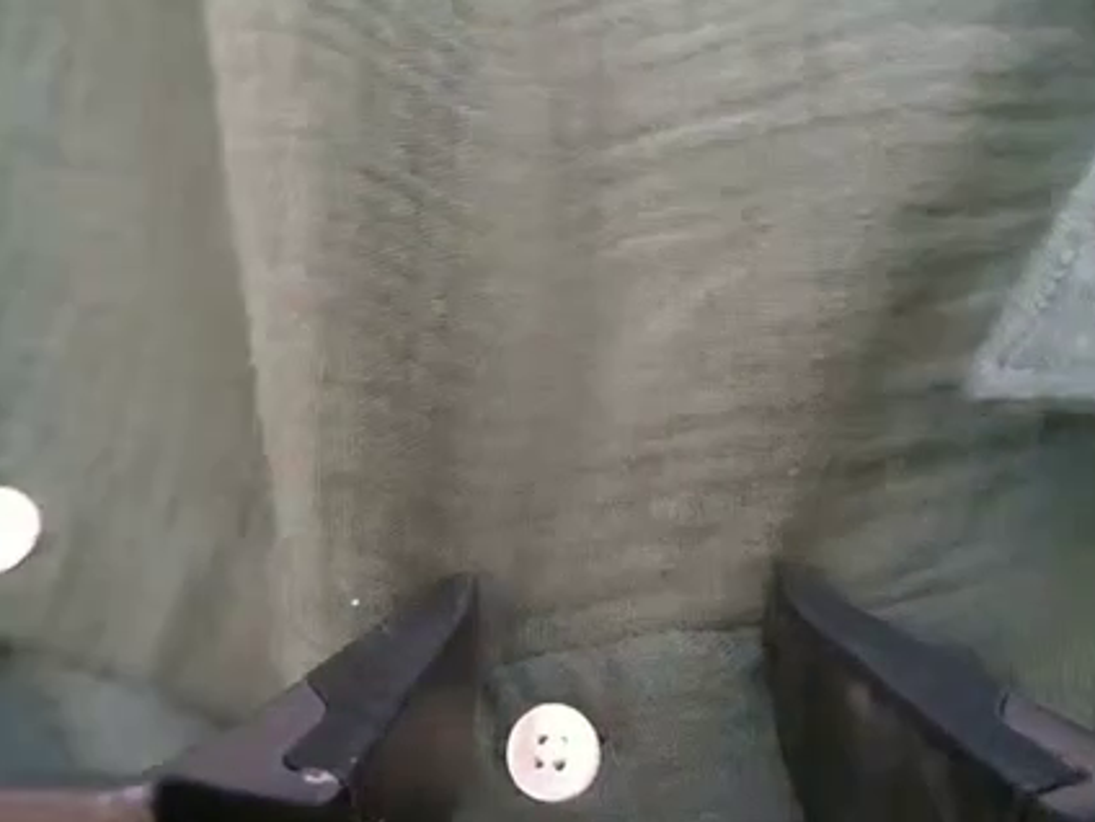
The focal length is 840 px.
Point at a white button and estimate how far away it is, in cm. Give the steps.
Pixel: (548, 753)
Opposite edges: (553, 704), (553, 802)
Size in pixels = 802 - 704 = 98 px
True size ≈ 1.1 cm
Distance from the camera = focal length × true size / size in pixels = 840 × 1.1 / 98 = 9.4 cm
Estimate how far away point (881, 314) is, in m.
0.099
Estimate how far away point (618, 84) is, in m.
0.100
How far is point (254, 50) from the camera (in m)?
0.095
